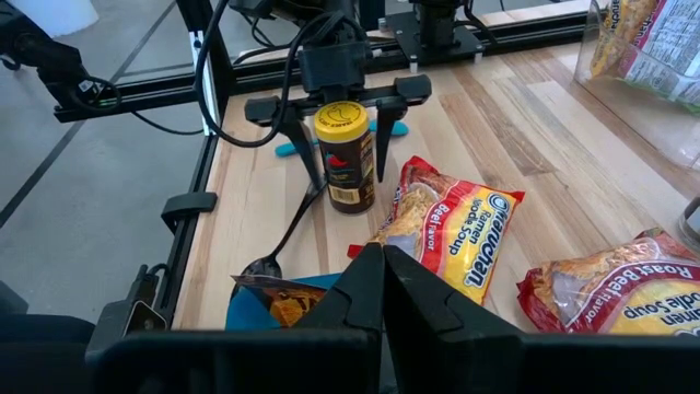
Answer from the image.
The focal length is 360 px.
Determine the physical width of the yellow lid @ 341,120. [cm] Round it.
5 cm wide.
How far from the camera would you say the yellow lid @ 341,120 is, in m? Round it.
That's 0.31 m.
